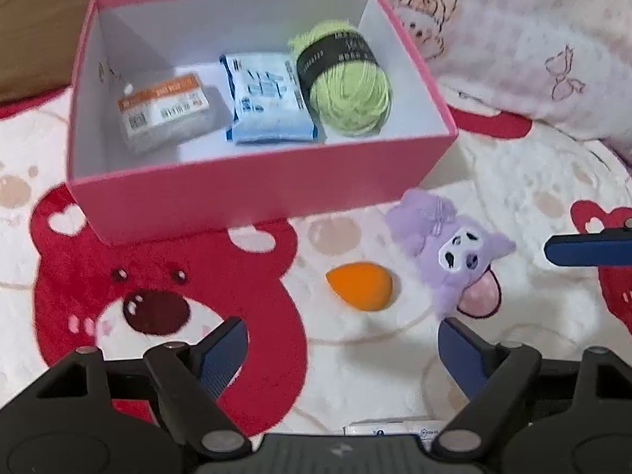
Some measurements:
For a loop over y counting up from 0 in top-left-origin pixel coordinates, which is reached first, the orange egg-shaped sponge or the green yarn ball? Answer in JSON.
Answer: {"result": "the green yarn ball"}
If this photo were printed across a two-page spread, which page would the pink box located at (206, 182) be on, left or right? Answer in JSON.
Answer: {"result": "left"}
